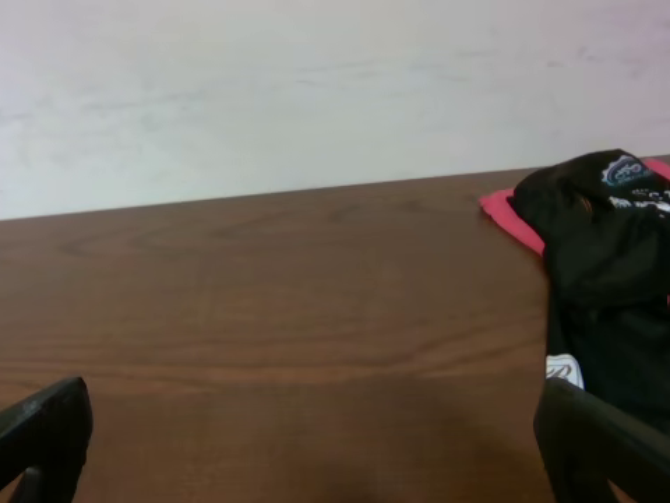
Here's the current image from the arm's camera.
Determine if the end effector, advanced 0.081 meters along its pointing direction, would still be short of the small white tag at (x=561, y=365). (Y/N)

Y

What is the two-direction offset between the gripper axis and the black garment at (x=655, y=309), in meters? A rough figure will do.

0.24 meters to the right, then 0.10 meters down

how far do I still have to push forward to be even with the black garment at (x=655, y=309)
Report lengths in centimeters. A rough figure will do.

20 centimeters

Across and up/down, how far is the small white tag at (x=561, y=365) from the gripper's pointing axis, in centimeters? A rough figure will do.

17 centimeters to the right, then 12 centimeters down

